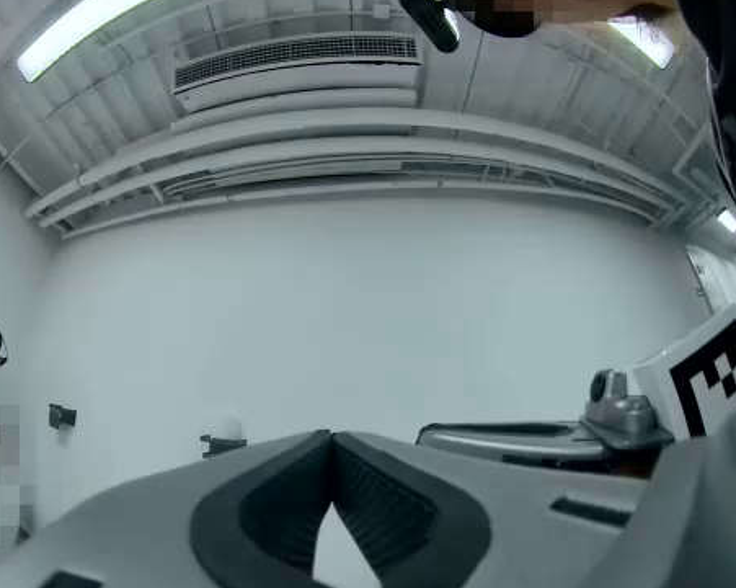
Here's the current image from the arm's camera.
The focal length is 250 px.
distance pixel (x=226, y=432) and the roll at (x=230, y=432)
Best guess: 0.023 m.
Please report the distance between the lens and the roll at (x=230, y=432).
Somewhere near 0.873 m.
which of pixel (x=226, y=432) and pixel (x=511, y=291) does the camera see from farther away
Pixel (x=511, y=291) is the farther one.
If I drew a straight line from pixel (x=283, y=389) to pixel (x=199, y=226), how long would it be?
I'd say 1.298 m.
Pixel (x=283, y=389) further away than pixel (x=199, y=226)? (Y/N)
N
